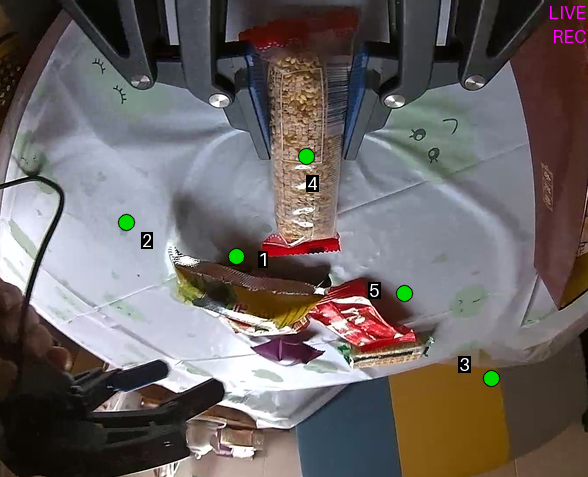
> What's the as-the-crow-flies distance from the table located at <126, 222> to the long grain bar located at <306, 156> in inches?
5.8 inches
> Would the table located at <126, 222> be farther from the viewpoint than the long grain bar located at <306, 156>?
yes
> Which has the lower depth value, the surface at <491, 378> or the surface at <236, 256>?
the surface at <236, 256>
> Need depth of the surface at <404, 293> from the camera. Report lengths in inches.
8.4 inches
